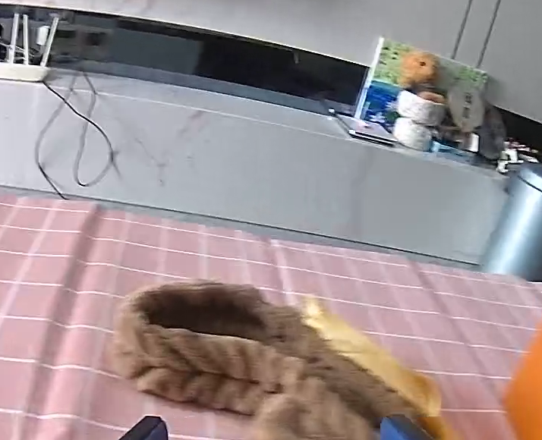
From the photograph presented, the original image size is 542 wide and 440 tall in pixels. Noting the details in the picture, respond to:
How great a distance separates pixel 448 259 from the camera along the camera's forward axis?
69.74 inches

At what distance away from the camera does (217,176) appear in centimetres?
156.8

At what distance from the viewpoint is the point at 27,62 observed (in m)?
1.525

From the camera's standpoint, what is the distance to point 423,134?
66.75 inches

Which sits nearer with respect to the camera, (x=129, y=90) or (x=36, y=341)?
(x=36, y=341)

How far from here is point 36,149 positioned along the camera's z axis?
1457 millimetres

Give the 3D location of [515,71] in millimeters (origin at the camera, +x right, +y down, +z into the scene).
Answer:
(836, -532, 1789)

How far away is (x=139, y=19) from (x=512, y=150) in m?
1.265

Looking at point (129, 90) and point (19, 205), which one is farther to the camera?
point (129, 90)

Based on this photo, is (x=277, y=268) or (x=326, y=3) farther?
(x=326, y=3)

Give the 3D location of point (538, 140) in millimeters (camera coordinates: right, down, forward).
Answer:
(971, -313, 1902)

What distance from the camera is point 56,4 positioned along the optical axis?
1551mm

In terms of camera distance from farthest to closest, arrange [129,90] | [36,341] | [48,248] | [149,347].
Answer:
[129,90]
[48,248]
[36,341]
[149,347]

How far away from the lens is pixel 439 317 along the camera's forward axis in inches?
20.90

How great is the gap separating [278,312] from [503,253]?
4.602 ft

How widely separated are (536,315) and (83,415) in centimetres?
50.6

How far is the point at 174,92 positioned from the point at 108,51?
0.271 meters

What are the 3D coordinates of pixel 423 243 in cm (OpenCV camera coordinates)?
(47.9, 6.6, 173.5)

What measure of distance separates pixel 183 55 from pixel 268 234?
61.1 cm

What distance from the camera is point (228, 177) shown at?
1.574m

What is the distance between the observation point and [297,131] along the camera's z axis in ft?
5.075

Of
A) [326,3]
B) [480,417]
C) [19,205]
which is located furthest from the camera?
[326,3]

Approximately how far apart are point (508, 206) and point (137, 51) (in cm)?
121.0
